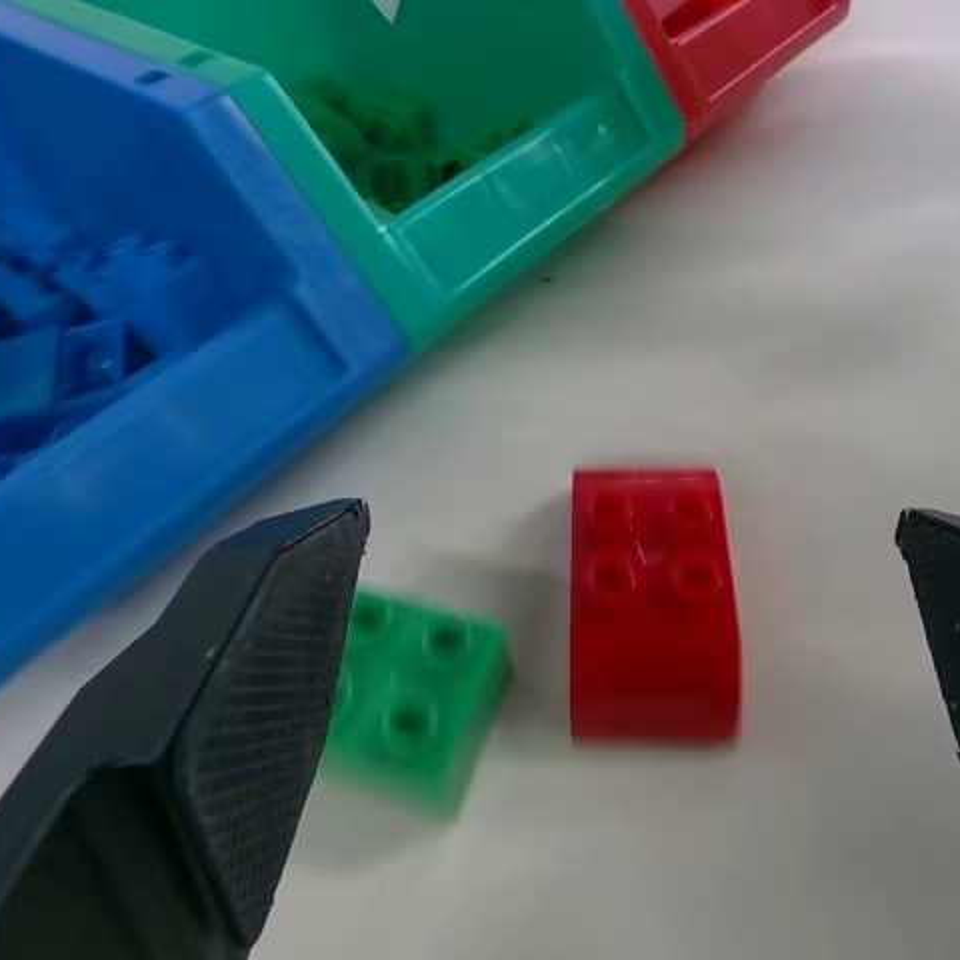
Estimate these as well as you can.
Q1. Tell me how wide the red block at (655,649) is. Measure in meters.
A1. Something like 0.029 m.

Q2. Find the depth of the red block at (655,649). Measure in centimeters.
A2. Depth: 13.8 cm.

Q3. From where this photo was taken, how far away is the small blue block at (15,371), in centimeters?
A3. Roughly 18.9 cm.

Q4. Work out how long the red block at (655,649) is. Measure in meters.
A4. I'd say 0.053 m.

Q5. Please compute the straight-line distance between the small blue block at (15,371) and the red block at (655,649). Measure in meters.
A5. About 0.168 m apart.

